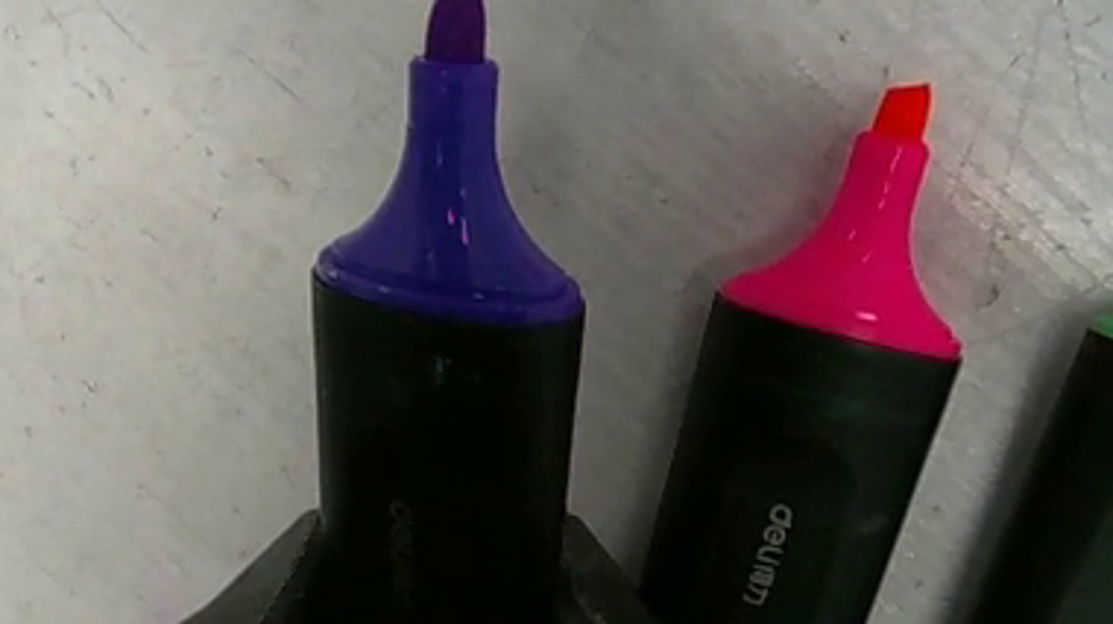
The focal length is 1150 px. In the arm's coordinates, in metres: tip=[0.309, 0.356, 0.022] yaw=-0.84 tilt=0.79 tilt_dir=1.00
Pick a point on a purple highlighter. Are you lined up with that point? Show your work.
Purple highlighter: pixel (449, 323)
Spot straight below the gripper: (444, 543)
Offset right in the picture ≈ 0.013 m
Offset up in the picture ≈ 0.030 m
Picture right, in the arm's axes = (cos(yaw), sin(yaw)) = (cos(-0.84), sin(-0.84)) = (0.667, -0.745)
Picture up, in the arm's axes = (-sin(yaw), cos(yaw)) = (0.745, 0.667)
Move = offset right · picture right + offset up · picture up = 0.013 · (0.667, -0.745) + 0.030 · (0.745, 0.667) = (0.031, 0.010) m
Target = tip + move = (0.309, 0.356) + (0.031, 0.010) = (0.340, 0.366) m
Length of the move = √(0.031² + 0.010²) = 0.033 m
Lined up (within 0.02 m)? 0.033 ≥ 0.02, so no
